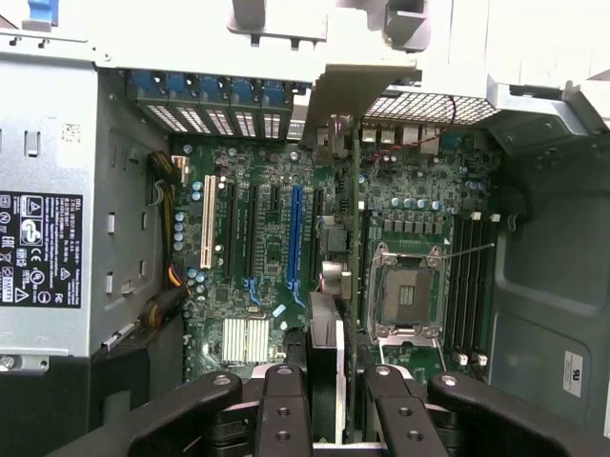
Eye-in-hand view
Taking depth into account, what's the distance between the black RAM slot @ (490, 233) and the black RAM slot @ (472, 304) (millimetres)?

That's roughly 74 mm.

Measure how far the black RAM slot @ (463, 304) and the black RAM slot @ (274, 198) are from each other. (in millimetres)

Estimated: 218 mm.

